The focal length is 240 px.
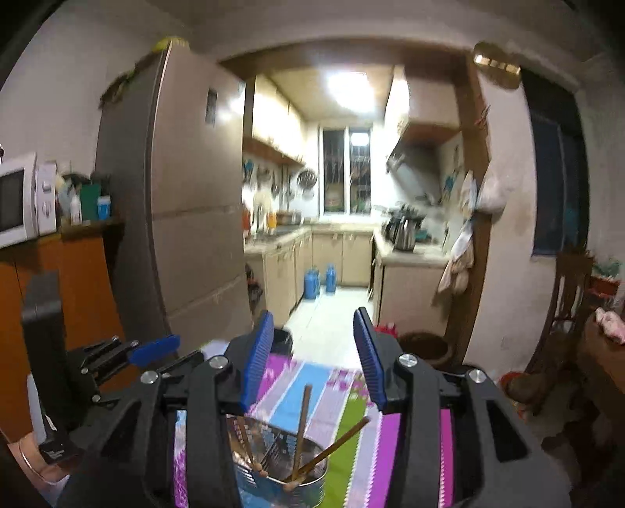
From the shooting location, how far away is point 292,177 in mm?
3331

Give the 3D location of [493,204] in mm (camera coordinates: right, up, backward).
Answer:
(915, 273, -945)

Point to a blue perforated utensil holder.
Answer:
(281, 469)

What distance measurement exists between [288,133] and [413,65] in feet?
5.408

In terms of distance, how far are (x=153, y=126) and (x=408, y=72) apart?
152.4 cm

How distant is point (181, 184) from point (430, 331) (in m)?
1.727

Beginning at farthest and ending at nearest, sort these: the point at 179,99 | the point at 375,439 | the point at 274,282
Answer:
the point at 274,282, the point at 179,99, the point at 375,439

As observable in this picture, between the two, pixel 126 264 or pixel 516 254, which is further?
pixel 516 254

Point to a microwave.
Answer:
(15, 199)

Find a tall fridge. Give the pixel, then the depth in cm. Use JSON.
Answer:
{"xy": [175, 215], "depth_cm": 75.3}

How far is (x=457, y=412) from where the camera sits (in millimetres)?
61

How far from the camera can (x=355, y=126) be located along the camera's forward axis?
10.048 ft

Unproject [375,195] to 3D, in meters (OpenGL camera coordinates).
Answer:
(0.880, 0.902, -3.275)

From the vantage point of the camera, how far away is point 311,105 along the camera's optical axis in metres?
2.524

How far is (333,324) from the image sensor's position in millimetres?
2228

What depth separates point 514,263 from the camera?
1.023 m

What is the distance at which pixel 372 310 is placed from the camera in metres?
2.483

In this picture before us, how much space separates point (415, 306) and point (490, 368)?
2.475 ft

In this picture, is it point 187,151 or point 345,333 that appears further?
point 345,333

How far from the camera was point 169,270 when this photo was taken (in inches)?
29.36
